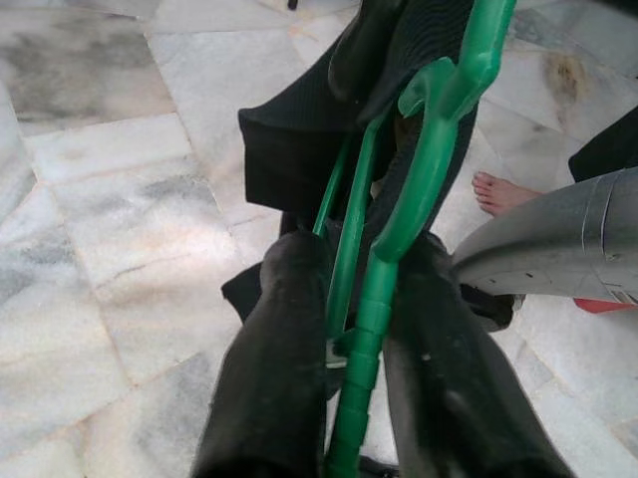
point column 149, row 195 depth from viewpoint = 79.3 centimetres
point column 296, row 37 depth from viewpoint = 96.6 centimetres
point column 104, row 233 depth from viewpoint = 75.8 centimetres
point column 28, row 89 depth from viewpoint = 84.7 centimetres
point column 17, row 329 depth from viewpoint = 68.7 centimetres
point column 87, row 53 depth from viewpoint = 89.0 centimetres
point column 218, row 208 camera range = 80.0 centimetres
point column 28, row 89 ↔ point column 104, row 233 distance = 38.8 centimetres
